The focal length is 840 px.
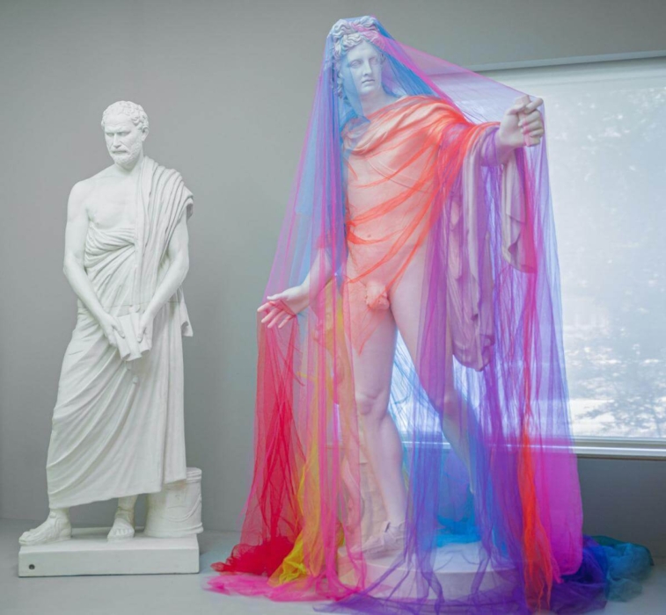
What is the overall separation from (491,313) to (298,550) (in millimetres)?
1132

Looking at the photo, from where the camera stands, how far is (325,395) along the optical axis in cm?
311

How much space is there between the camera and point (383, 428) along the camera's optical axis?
10.3 ft

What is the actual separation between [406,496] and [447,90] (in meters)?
1.59

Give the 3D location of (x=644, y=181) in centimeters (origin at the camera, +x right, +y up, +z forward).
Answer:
(153, 62, 416)

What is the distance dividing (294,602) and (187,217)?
1749mm

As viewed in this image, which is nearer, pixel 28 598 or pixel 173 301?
pixel 28 598

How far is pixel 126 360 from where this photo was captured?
355cm

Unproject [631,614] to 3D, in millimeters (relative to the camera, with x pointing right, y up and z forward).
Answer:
(1024, -1056, 2900)

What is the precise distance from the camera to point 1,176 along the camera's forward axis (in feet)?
15.4

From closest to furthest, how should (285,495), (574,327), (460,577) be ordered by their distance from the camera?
(460,577) → (285,495) → (574,327)

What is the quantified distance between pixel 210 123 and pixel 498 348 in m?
2.28

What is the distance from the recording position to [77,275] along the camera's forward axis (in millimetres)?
3598

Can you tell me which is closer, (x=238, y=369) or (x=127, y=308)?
(x=127, y=308)

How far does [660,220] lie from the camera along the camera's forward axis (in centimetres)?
412

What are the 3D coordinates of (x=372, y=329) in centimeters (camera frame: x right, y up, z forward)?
(15, -8, 316)

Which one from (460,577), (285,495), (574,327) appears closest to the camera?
(460,577)

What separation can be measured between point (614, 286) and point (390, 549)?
1925 mm

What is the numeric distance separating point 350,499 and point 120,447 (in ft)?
3.66

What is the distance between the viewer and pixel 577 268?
422 centimetres

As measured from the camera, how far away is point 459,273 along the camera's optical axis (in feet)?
9.88

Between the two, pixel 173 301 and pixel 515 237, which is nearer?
pixel 515 237

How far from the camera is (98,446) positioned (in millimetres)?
3574
